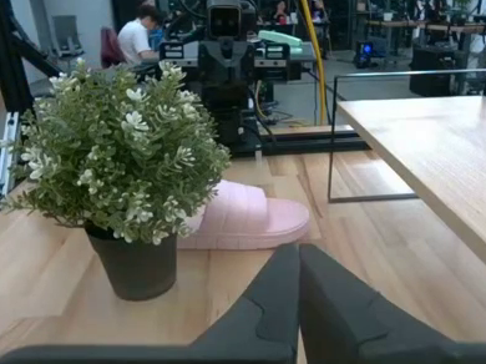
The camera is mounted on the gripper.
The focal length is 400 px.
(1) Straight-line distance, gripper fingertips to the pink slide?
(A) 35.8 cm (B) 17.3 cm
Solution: (A) 35.8 cm
